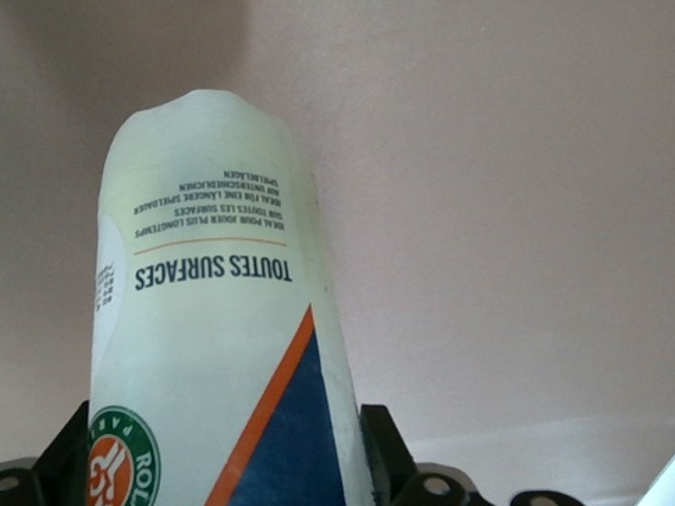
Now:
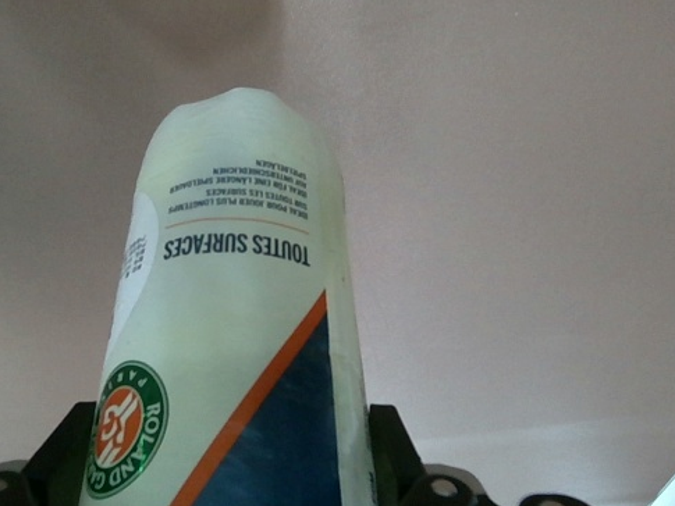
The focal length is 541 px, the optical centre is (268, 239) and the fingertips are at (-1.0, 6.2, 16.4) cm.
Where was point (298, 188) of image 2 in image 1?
[271, 197]
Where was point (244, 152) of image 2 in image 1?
[210, 163]
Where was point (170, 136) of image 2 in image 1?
[128, 150]
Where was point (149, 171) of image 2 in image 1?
[110, 190]
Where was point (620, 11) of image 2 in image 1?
[584, 24]
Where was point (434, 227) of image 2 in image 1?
[415, 233]
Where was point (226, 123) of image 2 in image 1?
[187, 131]
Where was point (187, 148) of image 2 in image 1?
[148, 162]
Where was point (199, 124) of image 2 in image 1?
[159, 134]
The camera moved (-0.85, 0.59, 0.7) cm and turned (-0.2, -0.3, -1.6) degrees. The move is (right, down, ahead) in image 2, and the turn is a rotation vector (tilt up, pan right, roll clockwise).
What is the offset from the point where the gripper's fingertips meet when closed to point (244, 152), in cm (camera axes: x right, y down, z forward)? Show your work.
Match in image 1: (210, 163)
Lens distortion: small
With the camera's turn undone = (210, 163) rotated by (0.2, 0.3, 1.6) degrees = (215, 160)
Shift in x = 215 − 244 = -29 px
Pixels from centre = 215 − 268 = -53 px
Depth = (focal length × move right − pixels from centre × move ahead) / shift = (541 × (-0.85) − (-53) × 0.7) / (-29) = (-459.85 − (-37.1)) / (-29) = -422.75 / (-29) = 14.6 cm
Right of the camera = (x − centre x) × depth / focal length = (244 − 268) × 14.6 / 541 = -0.6 cm
Down from the camera = (y − centre y) × depth / focal length = (152 − 239) × 14.6 / 541 = -2.3 cm
Offset = (right, down, depth) − fingertips = (-0.6, -2.3, 14.6) − (-1.0, 6.2, 16.4) = (0.4, -8.5, -1.8) cm
Between the fingers? no
